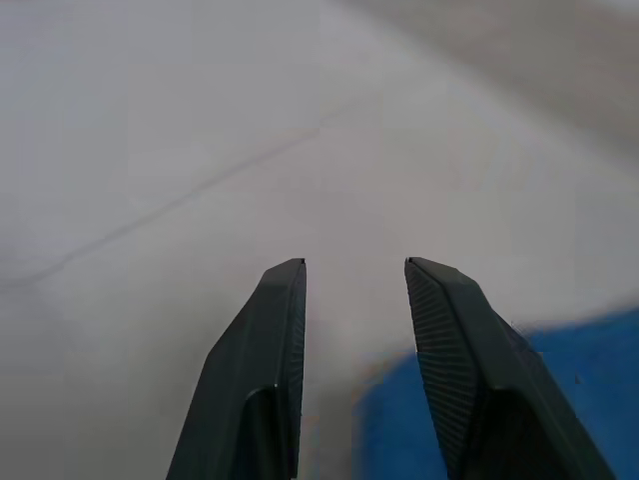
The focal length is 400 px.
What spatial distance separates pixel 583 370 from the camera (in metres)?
0.127

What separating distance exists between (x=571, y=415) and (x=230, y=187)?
0.143 metres

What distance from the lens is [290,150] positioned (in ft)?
0.613

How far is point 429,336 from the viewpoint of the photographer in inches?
3.14

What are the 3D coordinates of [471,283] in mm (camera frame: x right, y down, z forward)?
(29, 8, 76)

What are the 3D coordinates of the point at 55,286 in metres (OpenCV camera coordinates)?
(-0.090, 0.016, 0.133)

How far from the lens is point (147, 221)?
15.3 centimetres

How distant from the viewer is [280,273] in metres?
0.086

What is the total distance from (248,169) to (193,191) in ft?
0.086

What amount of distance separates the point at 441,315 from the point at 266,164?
0.126 meters

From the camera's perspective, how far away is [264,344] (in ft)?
0.218

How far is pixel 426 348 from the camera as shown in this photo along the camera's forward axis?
0.082 metres

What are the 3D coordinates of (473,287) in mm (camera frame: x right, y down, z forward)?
(29, 9, 75)

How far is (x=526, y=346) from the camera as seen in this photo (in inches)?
2.51

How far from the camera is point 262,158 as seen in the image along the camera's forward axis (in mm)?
182
